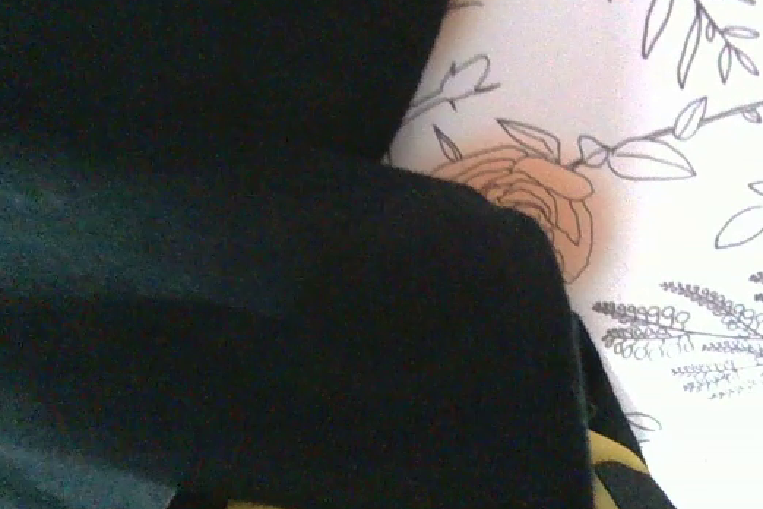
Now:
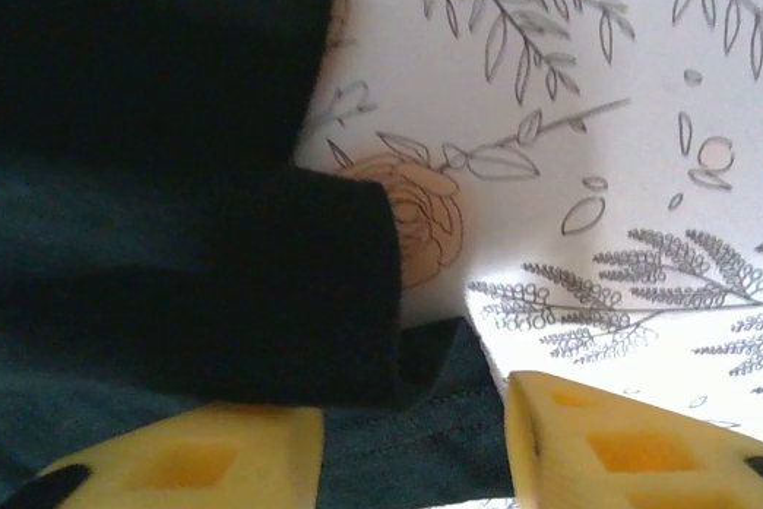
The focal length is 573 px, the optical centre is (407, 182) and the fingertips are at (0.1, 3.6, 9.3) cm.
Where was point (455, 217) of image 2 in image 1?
[585, 224]
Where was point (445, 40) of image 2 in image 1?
[594, 4]
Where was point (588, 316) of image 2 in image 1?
[734, 345]
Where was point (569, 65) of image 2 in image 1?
[750, 40]
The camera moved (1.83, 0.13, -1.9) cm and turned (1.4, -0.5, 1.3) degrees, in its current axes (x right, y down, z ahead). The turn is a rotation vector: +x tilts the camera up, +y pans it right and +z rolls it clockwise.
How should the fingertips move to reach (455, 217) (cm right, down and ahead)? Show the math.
Same point in image 1: (585, 224)
Lens distortion: small
Without the rotation = (585, 224) rotated by (-1.4, 0.5, -1.3) degrees = (592, 234)
Disparity in x = 592 − 455 = 137 px
Pixels from centre = 592 − 407 = 185 px
Depth = (focal length × move right − pixels from centre × move ahead) / disparity = (573 × 1.83 − 185 × (-1.9)) / 137 = (1048.59 − (-351.5)) / 137 = 1400.09 / 137 = 10.2 cm
Right of the camera = (x − centre x) × depth / focal length = (455 − 407) × 10.2 / 573 = 0.9 cm
Down from the camera = (y − centre y) × depth / focal length = (217 − 182) × 10.2 / 573 = 0.6 cm
From the fingertips = (right, down, depth) − fingertips = (0.9, 0.6, 10.2) − (0.1, 3.6, 9.3) = (0.8, -3.0, 0.9) cm
If I closed now, would that point be between the fingertips? no
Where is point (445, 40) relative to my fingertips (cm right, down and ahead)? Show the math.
Same point in image 1: (594, 4)
Lens distortion: small
Without the rotation = (594, 4) rotated by (-1.4, 0.5, -1.3) degrees = (594, 15)
Disparity in x = 594 − 445 = 149 px
Pixels from centre = 594 − 407 = 187 px
Depth = (focal length × move right − pixels from centre × move ahead) / disparity = (573 × 1.83 − 187 × (-1.9)) / 149 = (1048.59 − (-355.3)) / 149 = 1403.89 / 149 = 9.4 cm
Right of the camera = (x − centre x) × depth / focal length = (445 − 407) × 9.4 / 573 = 0.6 cm
Down from the camera = (y − centre y) × depth / focal length = (40 − 182) × 9.4 / 573 = -2.3 cm
From the fingertips = (right, down, depth) − fingertips = (0.6, -2.3, 9.4) − (0.1, 3.6, 9.3) = (0.5, -5.9, 0.1) cm
If I closed now, would that point be between the fingertips? no
